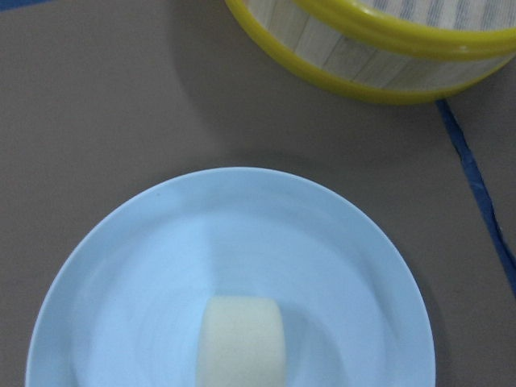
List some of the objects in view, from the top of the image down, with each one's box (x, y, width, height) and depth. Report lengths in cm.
1. yellow rimmed basket: [226, 0, 290, 104], 17.3 cm
2. light blue plate: [26, 168, 409, 219], 18.4 cm

